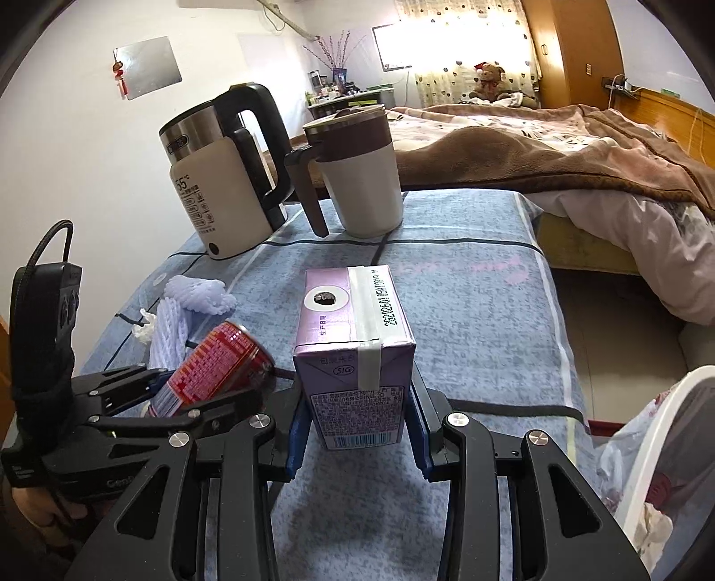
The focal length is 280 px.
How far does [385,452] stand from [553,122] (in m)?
1.806

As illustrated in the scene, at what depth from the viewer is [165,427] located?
0.320ft

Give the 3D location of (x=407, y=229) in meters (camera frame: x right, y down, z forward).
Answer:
(0.056, -0.077, 0.286)

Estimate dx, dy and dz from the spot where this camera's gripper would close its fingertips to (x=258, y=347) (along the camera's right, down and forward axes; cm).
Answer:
(-6.2, -0.8, 3.5)

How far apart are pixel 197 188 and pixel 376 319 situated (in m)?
0.326

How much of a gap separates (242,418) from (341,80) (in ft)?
9.738

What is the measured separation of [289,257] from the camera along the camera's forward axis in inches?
11.58

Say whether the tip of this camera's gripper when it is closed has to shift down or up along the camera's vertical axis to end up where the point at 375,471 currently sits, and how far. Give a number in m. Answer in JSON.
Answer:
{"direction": "down", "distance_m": 0.051}

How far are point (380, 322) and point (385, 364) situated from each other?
13 millimetres

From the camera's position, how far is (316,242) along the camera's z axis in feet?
1.002

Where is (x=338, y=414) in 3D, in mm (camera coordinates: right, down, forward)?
(-6, 41, 94)

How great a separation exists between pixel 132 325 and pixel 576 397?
1.593 ft

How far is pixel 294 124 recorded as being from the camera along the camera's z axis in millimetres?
1963

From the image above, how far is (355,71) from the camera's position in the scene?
201.9cm

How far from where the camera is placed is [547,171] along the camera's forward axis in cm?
42.9

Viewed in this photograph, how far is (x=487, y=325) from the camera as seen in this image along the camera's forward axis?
16.8 cm

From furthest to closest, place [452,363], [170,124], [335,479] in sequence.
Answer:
[170,124], [452,363], [335,479]

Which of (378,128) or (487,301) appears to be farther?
(378,128)

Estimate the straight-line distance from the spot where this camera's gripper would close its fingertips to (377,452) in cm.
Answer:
4.4

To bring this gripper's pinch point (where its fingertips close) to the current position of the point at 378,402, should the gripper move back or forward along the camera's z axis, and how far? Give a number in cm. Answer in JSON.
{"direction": "back", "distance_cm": 3.8}

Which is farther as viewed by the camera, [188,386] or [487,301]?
[487,301]

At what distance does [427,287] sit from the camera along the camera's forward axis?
212 mm

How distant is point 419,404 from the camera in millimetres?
85

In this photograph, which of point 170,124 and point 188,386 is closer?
point 188,386

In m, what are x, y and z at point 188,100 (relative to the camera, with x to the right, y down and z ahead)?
(-0.960, -1.151, 1.044)

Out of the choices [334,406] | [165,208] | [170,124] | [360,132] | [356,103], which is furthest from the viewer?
[356,103]

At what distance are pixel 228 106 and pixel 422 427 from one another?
1.227 ft
